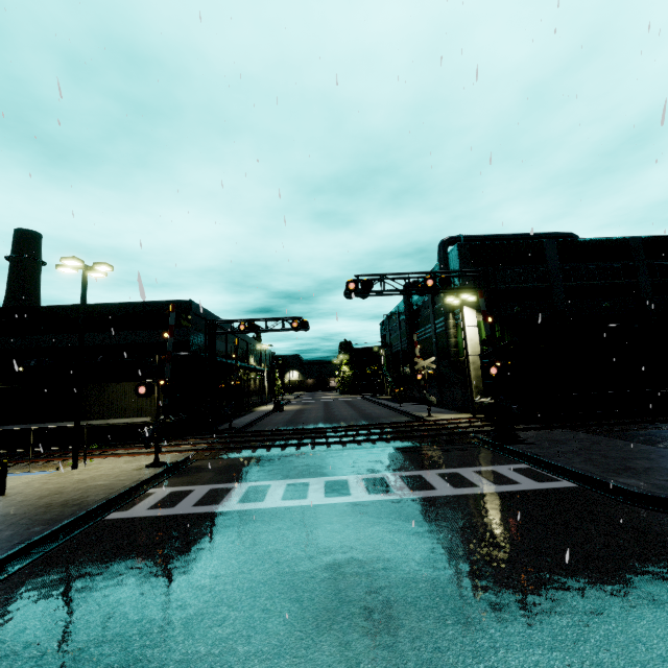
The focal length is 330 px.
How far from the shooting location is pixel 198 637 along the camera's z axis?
496 centimetres

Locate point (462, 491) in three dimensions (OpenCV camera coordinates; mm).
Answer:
(4089, 4982, 10594)

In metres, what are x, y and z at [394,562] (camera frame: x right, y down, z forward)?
(1.21, 4.58, 6.71)

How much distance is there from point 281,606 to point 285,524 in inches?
131

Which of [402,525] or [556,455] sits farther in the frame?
[556,455]

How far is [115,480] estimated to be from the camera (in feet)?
43.2

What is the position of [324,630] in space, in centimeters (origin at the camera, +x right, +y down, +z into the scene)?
(-15, 440, 495)

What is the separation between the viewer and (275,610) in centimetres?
547

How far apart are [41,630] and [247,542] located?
370 centimetres

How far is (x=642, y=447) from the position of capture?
13.9m

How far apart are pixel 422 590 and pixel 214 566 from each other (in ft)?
13.7

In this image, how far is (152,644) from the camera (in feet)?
16.0

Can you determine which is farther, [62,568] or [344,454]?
[344,454]

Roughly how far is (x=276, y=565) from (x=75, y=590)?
12.3 feet

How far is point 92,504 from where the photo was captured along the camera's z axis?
33.9 ft

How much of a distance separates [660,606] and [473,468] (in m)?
8.15

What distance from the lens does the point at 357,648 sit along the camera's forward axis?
4.59 meters

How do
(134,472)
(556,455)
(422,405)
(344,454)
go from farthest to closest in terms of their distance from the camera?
(422,405), (344,454), (134,472), (556,455)

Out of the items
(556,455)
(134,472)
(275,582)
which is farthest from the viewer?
(134,472)

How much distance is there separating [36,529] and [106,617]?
5112mm

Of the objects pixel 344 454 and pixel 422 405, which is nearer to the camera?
pixel 344 454

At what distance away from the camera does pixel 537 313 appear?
29.1 meters

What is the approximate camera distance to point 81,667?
453 cm
